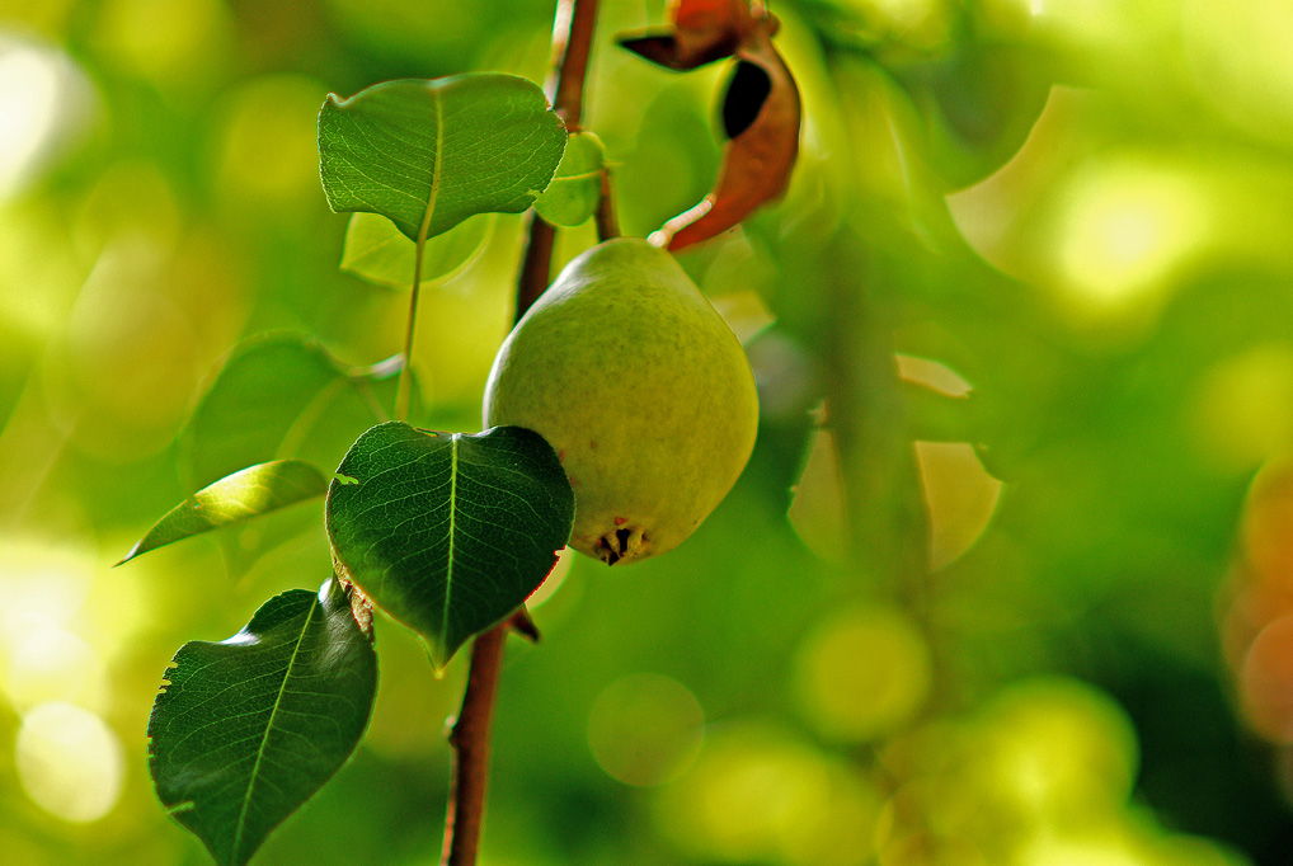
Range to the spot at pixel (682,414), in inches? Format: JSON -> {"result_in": 9.6}
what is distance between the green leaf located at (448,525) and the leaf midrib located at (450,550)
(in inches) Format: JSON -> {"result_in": 0.2}
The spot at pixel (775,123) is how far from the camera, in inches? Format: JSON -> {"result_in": 13.0}
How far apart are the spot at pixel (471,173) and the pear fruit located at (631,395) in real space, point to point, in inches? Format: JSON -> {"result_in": 2.1}
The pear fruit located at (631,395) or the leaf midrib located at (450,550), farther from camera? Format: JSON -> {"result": "pear fruit"}
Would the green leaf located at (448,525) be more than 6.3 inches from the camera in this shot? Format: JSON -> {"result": true}
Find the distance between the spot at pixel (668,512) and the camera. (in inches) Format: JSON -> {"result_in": 9.8}
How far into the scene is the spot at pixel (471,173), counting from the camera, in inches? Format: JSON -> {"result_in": 9.2}
